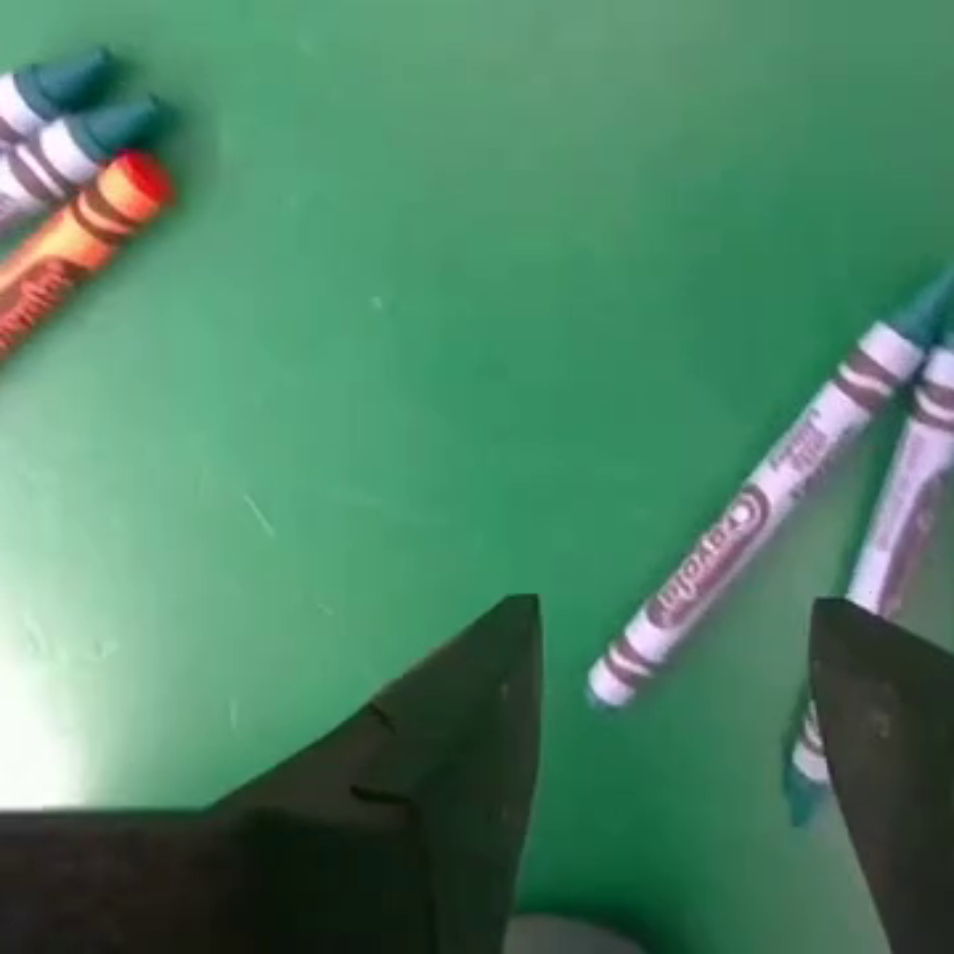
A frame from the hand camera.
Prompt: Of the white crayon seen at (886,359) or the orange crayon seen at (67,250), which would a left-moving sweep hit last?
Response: The orange crayon

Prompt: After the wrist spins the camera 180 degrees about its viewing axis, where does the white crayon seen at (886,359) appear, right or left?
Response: Left

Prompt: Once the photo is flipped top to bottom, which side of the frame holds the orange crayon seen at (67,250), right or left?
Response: Left

